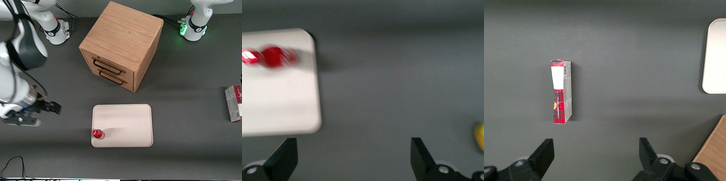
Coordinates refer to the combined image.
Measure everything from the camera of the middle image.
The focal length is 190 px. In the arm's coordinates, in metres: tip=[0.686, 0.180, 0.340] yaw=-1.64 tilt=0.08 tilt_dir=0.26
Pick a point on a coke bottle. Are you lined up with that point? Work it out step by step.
Coke bottle: at (271, 56)
Going straight down, the gripper lands at: (364, 88)
Error right in the picture: about -0.156 m
Error up in the picture: about 0.080 m
Picture right, in the arm's axes = (cos(yaw), sin(yaw)) = (cos(-1.64), sin(-1.64)) = (-0.069, -0.998)
Picture up, in the arm's axes = (-sin(yaw), cos(yaw)) = (0.998, -0.069)
Move = error right * picture right + error up * picture up = -0.156 * (-0.069, -0.998) + 0.080 * (0.998, -0.069) = (0.091, 0.150) m
Target = tip + move = (0.686, 0.180) + (0.091, 0.150) = (0.777, 0.330) m
Distance to move = sqrt(0.091^2 + 0.150^2) = 0.175 m
Lined up (within 0.02 m)? 0.175 >= 0.02, so no
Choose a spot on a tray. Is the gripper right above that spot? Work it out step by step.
Tray: at (266, 105)
Going straight down, the gripper lands at: (364, 88)
Error right in the picture: about -0.259 m
Error up in the picture: about -0.039 m
Picture right, in the arm's axes = (cos(yaw), sin(yaw)) = (cos(-1.64), sin(-1.64)) = (-0.069, -0.998)
Picture up, in the arm's axes = (-sin(yaw), cos(yaw)) = (0.998, -0.069)
Move = error right * picture right + error up * picture up = -0.259 * (-0.069, -0.998) + (-0.039) * (0.998, -0.069) = (-0.021, 0.261) m
Target = tip + move = (0.686, 0.180) + (-0.021, 0.261) = (0.665, 0.441) m
Distance to move = sqrt((-0.021)^2 + 0.261^2) = 0.262 m
Lined up (within 0.02 m)? 0.262 >= 0.02, so no
